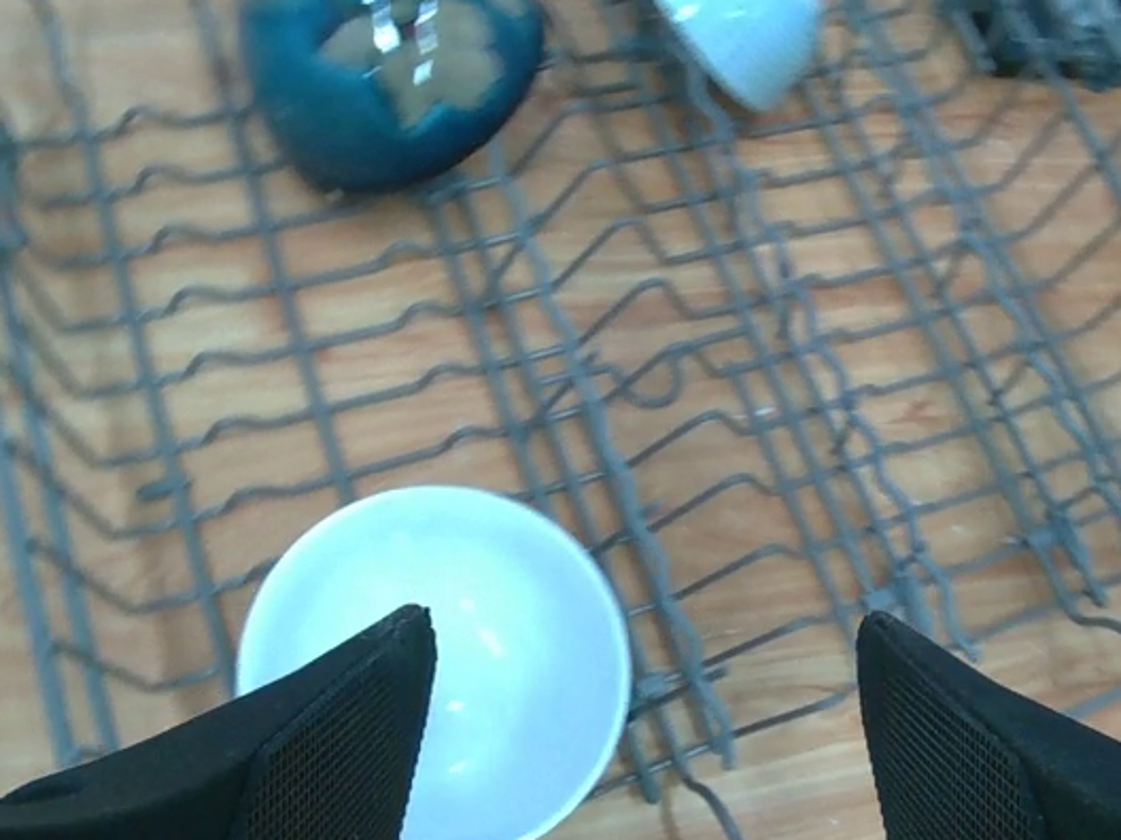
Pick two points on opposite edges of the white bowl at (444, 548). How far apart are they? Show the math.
Actual span ≈ 11.5 cm
Opposite edges: (321, 522), (579, 803)
Apparent span = sqrt((579 - 321)^2 + (803 - 522)^2) = 381 px
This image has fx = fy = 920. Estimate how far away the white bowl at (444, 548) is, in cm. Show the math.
Distance from the camera = focal length * actual span / apparent span = 920 * 11.5 / 381 = 27.8 cm
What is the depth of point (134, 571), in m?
0.330
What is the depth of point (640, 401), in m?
0.390
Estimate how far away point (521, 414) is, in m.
0.379
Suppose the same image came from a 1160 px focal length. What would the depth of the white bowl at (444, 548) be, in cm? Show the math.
Distance from the camera = focal length * actual span / apparent span = 1160 * 11.5 / 381 = 35.0 cm
